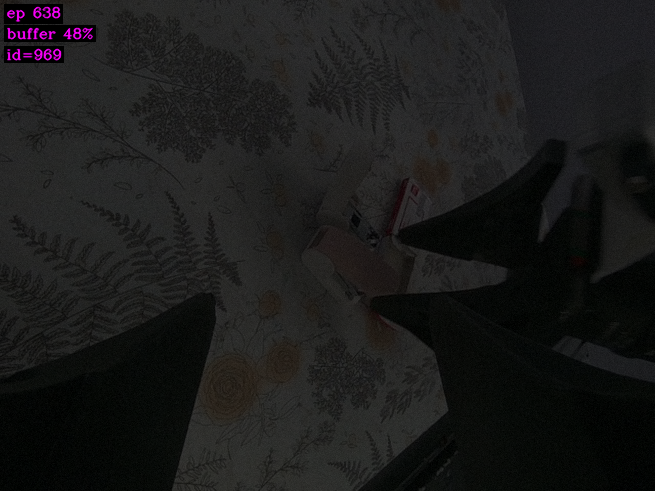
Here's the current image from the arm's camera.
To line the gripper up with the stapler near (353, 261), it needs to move 20mm right.
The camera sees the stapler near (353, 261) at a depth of 274mm.
